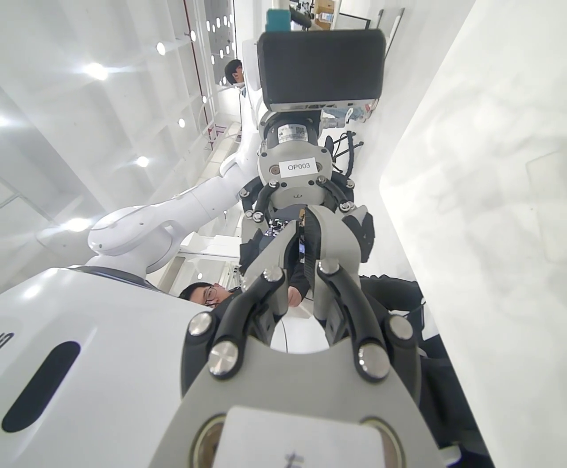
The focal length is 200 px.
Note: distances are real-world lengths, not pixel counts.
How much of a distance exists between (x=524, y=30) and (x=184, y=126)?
6.388m

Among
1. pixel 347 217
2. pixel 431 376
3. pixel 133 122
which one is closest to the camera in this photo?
pixel 347 217

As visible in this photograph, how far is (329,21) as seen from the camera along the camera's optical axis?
204.0 centimetres

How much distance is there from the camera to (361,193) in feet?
7.569

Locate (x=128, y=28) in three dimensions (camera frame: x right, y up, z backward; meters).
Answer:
(-3.200, 3.539, -3.642)

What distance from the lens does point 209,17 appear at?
189.69 inches

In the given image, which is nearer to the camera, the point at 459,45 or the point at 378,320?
the point at 378,320

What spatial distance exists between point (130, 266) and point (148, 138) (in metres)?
5.344

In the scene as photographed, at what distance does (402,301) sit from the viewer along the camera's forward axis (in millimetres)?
793

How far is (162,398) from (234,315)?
29.7 centimetres

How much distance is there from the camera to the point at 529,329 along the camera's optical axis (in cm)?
18.7

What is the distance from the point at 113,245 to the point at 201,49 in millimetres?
6742

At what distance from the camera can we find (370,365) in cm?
5.6

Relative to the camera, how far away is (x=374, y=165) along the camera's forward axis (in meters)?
2.086

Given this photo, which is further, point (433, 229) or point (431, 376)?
point (431, 376)

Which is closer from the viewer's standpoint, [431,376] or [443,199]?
[443,199]

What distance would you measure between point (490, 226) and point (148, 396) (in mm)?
462

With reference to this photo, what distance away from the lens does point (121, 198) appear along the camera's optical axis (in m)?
4.220

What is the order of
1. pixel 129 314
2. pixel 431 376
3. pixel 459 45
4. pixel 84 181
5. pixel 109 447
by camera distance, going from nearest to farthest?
pixel 109 447, pixel 129 314, pixel 459 45, pixel 431 376, pixel 84 181

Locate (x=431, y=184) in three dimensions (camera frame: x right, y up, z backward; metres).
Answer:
(0.223, 0.059, -0.334)

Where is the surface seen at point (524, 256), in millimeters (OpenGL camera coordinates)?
(227, -38, -200)

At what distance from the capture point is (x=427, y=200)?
0.336 metres

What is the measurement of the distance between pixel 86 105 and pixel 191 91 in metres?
2.436
